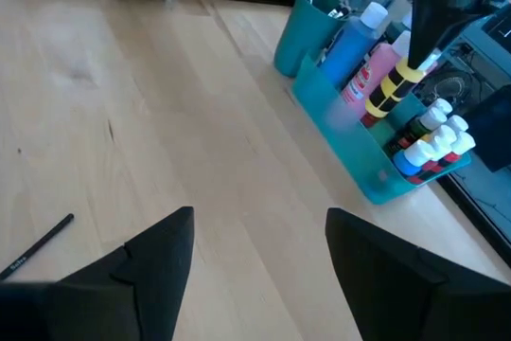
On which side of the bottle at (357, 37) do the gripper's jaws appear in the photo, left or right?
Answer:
left
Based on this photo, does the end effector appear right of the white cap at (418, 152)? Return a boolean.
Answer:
false
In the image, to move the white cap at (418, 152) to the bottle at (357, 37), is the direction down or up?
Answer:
up
